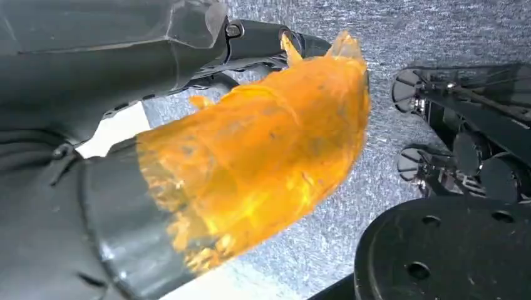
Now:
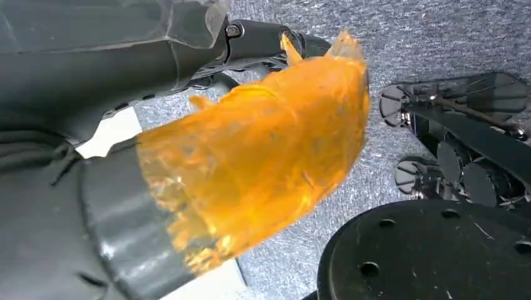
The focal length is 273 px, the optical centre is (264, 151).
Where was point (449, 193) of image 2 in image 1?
[452, 183]
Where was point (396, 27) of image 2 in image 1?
[421, 6]
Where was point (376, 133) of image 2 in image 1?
[383, 117]
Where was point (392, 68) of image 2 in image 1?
[410, 51]
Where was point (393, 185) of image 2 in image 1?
[394, 171]
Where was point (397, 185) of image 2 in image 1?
[399, 172]
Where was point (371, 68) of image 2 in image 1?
[387, 50]
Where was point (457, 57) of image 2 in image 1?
[481, 45]
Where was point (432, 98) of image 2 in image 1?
[449, 86]
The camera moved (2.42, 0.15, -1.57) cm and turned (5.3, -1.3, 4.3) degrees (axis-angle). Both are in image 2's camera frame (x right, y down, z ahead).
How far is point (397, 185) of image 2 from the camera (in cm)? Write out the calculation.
Match in image 1: (399, 172)
Lens distortion: small
Corrected for the turn = (399, 172) rotated by (-5.3, 1.3, -4.3) degrees = (410, 187)
Disparity in x = 410 - 397 = 13 px
Pixels from centre = 410 - 264 = 146 px
Depth = (focal length · move right - pixels from centre · move ahead) / disparity = (273 · 2.42 - 146 · (-1.57)) / 13 = (660.66 - (-229.22)) / 13 = 889.88 / 13 = 68.5 cm
